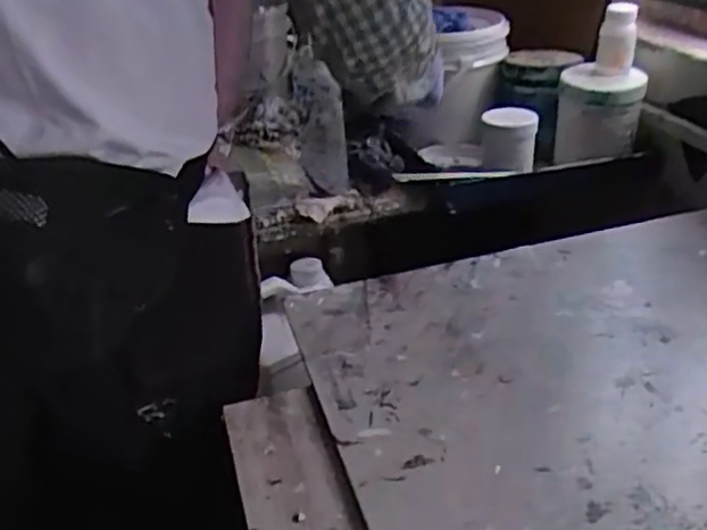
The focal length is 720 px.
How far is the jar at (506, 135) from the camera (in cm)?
103.0
